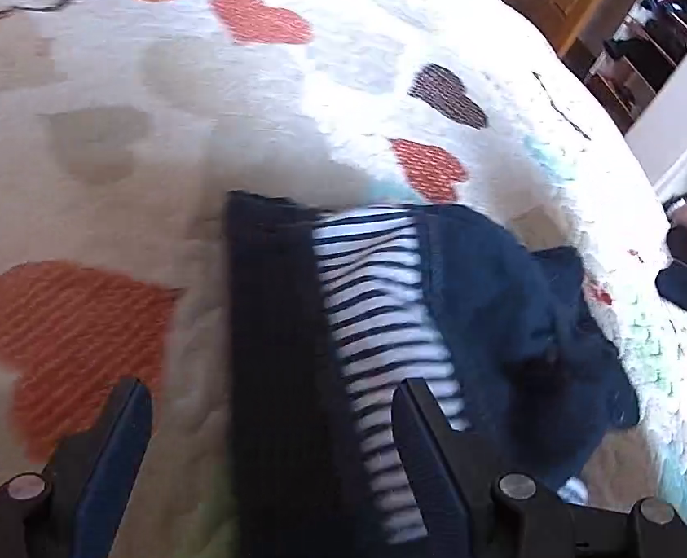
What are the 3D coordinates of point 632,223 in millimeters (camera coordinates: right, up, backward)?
(271, 47, -409)

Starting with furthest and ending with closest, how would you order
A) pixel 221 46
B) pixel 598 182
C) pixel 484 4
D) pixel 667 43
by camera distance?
1. pixel 667 43
2. pixel 484 4
3. pixel 598 182
4. pixel 221 46

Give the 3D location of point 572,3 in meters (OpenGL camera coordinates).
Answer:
(1.444, 1.609, -2.477)

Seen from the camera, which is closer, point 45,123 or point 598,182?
point 45,123

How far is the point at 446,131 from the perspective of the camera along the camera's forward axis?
377 mm

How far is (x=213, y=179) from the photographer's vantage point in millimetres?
256

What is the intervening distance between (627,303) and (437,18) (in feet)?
1.24

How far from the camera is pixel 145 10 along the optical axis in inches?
12.99

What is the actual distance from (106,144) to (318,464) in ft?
0.66

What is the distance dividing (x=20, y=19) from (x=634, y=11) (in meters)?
2.67

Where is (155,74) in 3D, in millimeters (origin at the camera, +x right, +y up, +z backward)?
(-119, 133, -289)

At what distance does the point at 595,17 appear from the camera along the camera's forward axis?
2392 mm

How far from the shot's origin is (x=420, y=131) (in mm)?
361

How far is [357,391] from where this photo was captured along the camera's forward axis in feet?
0.53

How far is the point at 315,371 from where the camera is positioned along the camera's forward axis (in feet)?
0.54

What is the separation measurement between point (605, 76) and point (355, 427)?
2.67 meters

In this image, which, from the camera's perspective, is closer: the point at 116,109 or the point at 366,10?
the point at 116,109

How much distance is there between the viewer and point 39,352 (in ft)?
0.56

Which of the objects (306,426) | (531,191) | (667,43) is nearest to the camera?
(306,426)

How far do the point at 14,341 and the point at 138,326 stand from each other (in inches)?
2.11

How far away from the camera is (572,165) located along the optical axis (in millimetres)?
420

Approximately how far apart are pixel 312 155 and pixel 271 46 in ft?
0.40

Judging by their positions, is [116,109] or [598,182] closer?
[116,109]
